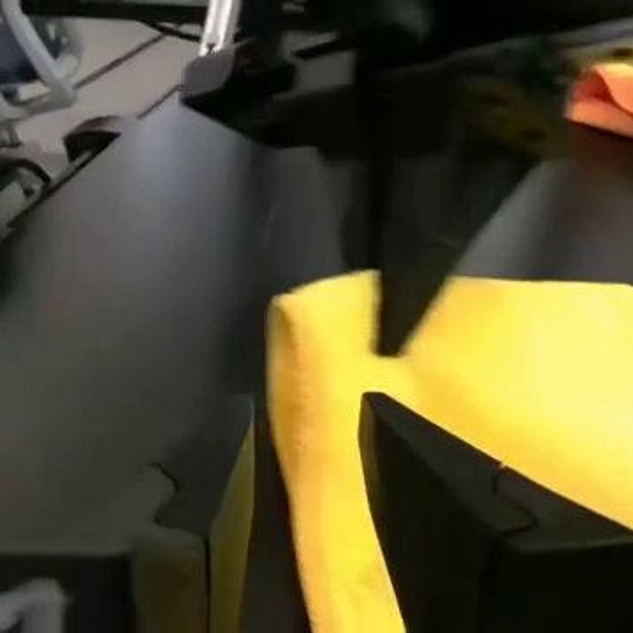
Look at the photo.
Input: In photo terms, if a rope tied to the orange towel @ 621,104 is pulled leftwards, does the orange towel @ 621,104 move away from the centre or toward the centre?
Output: Toward the centre
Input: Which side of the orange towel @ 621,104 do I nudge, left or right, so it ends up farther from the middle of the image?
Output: Left
